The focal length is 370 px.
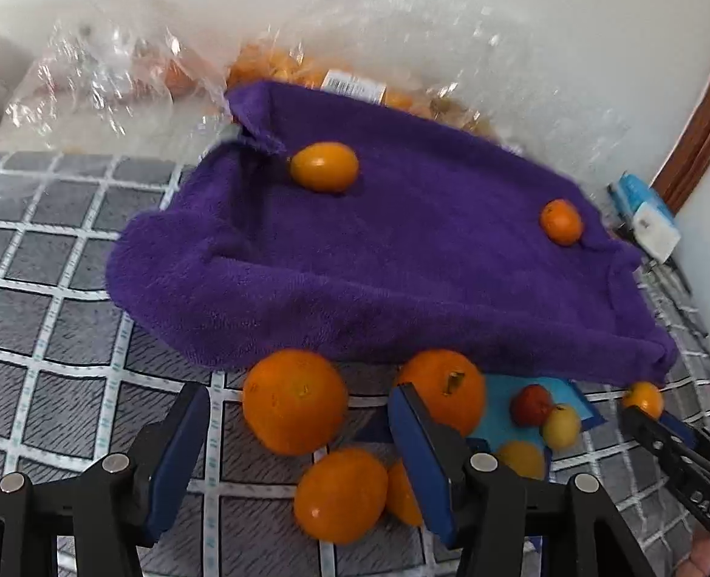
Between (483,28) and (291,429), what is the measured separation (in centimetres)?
45.5

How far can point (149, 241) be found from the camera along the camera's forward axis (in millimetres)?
120

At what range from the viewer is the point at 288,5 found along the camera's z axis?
0.33 m

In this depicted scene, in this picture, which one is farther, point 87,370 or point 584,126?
point 584,126

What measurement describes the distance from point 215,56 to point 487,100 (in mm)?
282

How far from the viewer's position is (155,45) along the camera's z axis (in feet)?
0.70

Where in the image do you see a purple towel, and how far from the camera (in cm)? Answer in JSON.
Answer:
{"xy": [396, 268], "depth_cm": 20.8}

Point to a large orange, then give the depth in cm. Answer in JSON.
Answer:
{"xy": [294, 401], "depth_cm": 12.2}

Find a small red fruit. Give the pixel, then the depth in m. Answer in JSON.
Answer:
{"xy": [531, 404], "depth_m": 0.170}

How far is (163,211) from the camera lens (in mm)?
131

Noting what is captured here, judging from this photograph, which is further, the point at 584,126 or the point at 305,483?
the point at 584,126

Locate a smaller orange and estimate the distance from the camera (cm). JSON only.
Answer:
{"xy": [341, 486], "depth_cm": 10.9}

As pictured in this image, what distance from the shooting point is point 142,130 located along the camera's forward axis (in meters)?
0.20

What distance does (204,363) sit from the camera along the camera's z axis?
0.451 ft

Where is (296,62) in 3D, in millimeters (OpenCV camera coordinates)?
(-49, -217, 309)

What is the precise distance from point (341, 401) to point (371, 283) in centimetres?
7.7

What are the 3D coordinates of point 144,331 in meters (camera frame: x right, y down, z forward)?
(-0.089, 0.018, 0.140)

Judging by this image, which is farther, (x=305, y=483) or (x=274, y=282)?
(x=274, y=282)

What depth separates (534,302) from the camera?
0.23 meters

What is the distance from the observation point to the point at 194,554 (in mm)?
96

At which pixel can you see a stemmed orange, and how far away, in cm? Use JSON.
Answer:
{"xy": [444, 391], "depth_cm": 13.8}

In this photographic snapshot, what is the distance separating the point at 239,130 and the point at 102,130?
100mm
